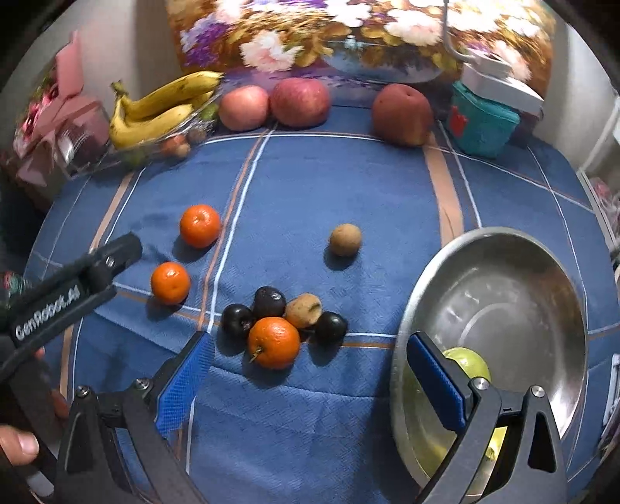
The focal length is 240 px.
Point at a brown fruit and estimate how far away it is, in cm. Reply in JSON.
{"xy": [403, 118], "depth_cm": 20.3}
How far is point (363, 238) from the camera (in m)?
0.194
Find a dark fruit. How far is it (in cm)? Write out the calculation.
Position in the image: (270, 301)
Edge pixels: (253, 302), (286, 302)
Apparent span = 286 - 253 = 33 px
Actual span ≈ 2.4 cm
Depth = focal length * actual span / apparent span = 240 * 2.4 / 33 = 17.5 cm
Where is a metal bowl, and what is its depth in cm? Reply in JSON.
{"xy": [494, 293], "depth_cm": 16.4}
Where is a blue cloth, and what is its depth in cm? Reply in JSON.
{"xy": [306, 433], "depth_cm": 13.9}
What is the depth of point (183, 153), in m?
0.260
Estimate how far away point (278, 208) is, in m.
0.216
